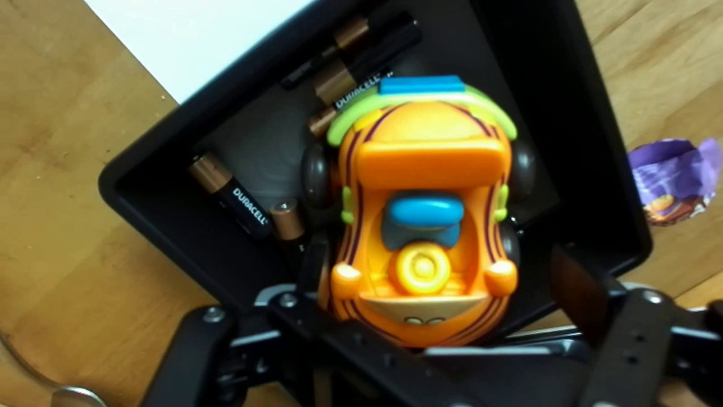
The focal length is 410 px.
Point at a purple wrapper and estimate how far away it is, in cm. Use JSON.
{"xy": [675, 175], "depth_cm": 21.3}
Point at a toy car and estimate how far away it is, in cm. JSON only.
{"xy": [432, 164], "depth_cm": 13.2}
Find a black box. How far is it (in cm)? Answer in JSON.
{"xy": [543, 68], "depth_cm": 16.7}
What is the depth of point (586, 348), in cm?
25.8
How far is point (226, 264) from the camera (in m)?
0.178
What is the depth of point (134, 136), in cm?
18.7
